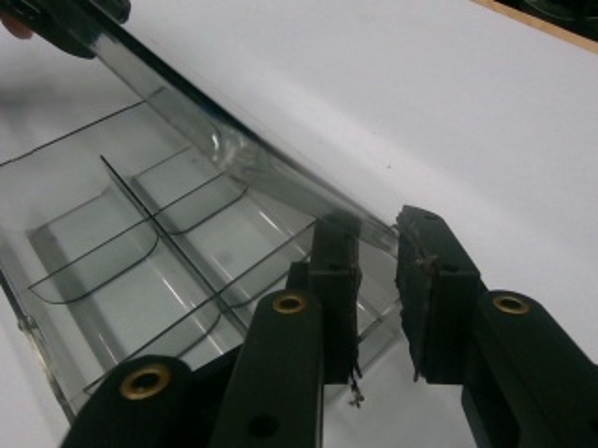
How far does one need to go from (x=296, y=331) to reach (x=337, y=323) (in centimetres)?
1.3

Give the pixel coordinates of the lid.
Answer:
(219, 140)

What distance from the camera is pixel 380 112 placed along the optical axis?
11.21 inches

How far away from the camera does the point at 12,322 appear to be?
0.207 meters

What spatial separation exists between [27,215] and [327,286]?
235mm

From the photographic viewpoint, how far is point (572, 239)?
21.0cm

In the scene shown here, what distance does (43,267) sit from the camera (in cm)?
22.4

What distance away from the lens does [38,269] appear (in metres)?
0.223

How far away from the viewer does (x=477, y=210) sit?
8.95 inches

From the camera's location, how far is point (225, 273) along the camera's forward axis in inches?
8.38

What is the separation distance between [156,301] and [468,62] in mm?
289

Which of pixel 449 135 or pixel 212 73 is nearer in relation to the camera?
pixel 449 135

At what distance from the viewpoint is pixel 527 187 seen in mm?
235

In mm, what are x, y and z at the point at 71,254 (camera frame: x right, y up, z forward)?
(-120, -16, 228)

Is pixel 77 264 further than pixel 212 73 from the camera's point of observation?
No

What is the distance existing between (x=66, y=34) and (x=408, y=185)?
0.613 feet

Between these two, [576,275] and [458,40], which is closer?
[576,275]

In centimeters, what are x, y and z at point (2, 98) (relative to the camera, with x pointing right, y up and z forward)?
(-21.8, 9.4, 32.0)
